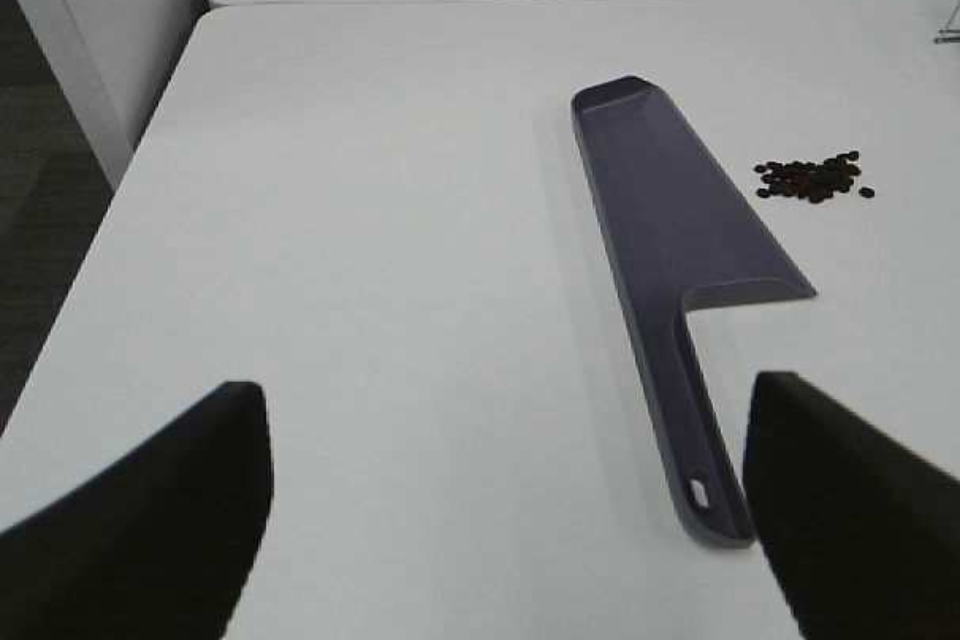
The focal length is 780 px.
State the lateral offset of the beans with respect to the gripper tips. I need it in centimetres. Return JSON. Count right as positive. Answer: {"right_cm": 20.3}
How far forward along the approach axis does the beans sit relative to the gripper's fingertips, in centimetres? Return JSON. Answer: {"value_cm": 37.9}
